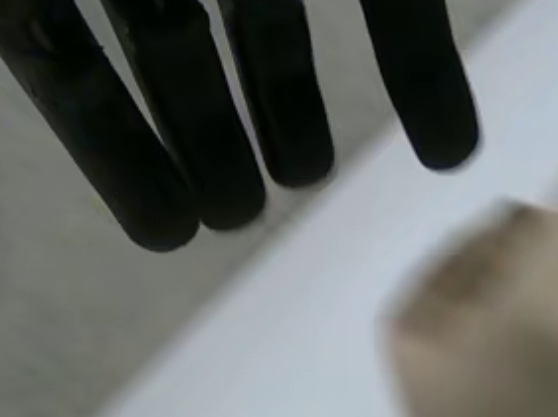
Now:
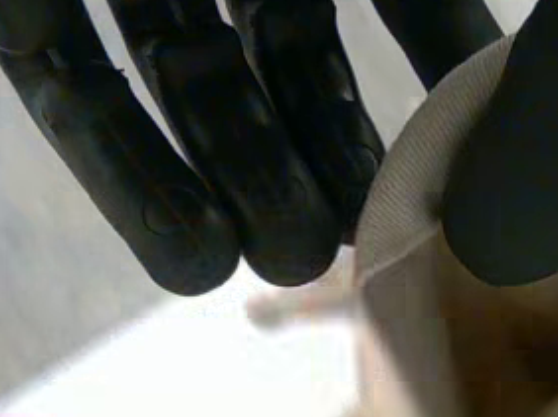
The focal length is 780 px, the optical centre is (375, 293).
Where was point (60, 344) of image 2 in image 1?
[100, 389]
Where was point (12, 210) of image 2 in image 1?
[36, 295]
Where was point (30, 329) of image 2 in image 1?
[74, 382]
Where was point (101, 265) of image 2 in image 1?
[116, 319]
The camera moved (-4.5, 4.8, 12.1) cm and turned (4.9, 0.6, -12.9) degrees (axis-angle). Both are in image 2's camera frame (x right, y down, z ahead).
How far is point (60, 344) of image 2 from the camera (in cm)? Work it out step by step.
In image 1: (100, 389)
Lens distortion: small
With the camera's turn undone = (100, 389) rotated by (-4.9, -0.6, 12.9) degrees = (66, 391)
Shift in y = 391 − 344 = 47 px
Pixels from centre = 391 − 293 = 98 px
Depth = (focal length × move down − pixels from centre × move ahead) ÷ shift = (780 × 4.8 − 98 × 12.1) ÷ 47 = (3744 − 1185.8) ÷ 47 = 2558.2 ÷ 47 = 54.4 cm
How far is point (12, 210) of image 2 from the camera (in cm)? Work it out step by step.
In image 1: (36, 295)
Lens distortion: small
With the camera's turn undone = (36, 295) rotated by (-4.9, -0.6, 12.9) degrees = (27, 284)
Shift in y = 284 − 210 = 74 px
Pixels from centre = 284 − 293 = -9 px
Depth = (focal length × move down − pixels from centre × move ahead) ÷ shift = (780 × 4.8 − (-9) × 12.1) ÷ 74 = (3744 − (-108.9)) ÷ 74 = 3852.9 ÷ 74 = 52.1 cm
